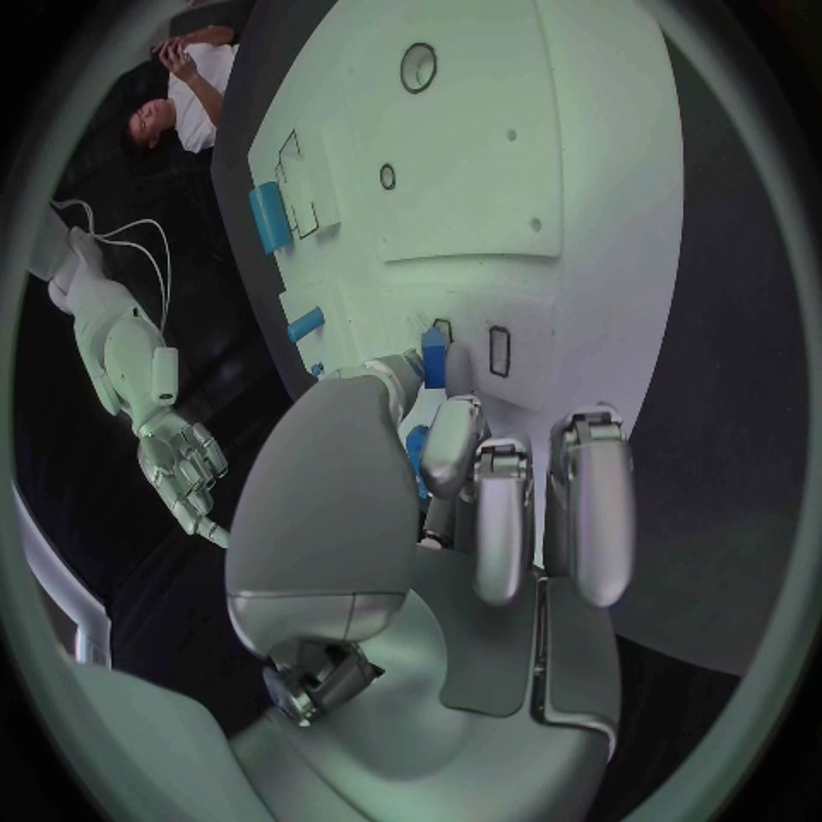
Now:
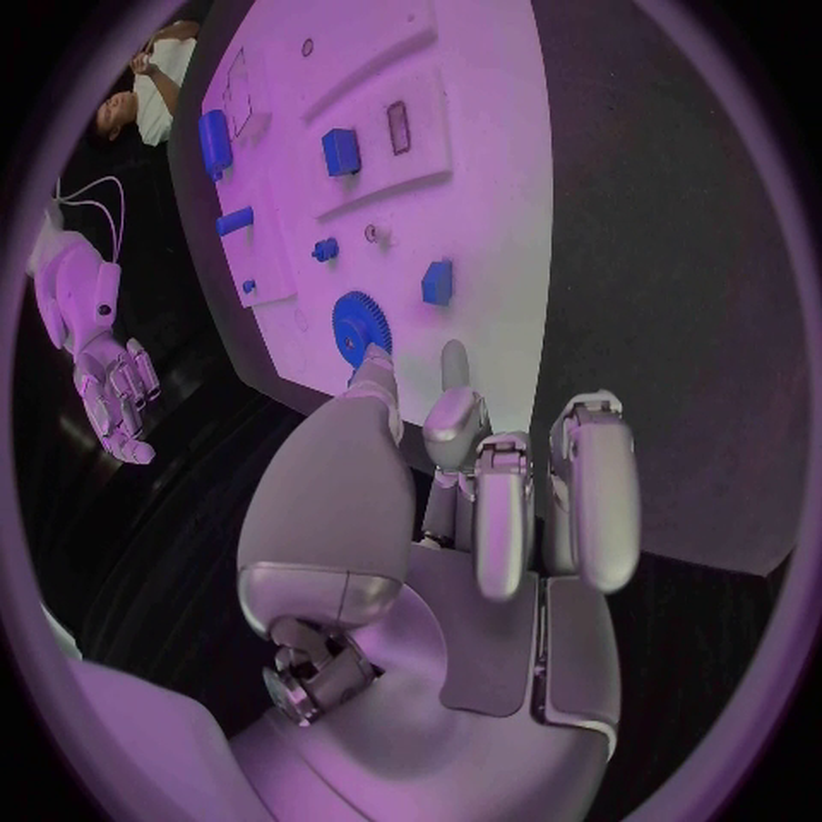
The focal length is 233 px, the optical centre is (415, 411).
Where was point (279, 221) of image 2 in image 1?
[352, 331]
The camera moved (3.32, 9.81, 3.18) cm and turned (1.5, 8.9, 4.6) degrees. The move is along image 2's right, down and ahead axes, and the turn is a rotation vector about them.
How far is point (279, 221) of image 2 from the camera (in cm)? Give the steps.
Match in image 1: (352, 331)
Lens distortion: too large to triangulate
Estimated depth ≈ 17.6 cm
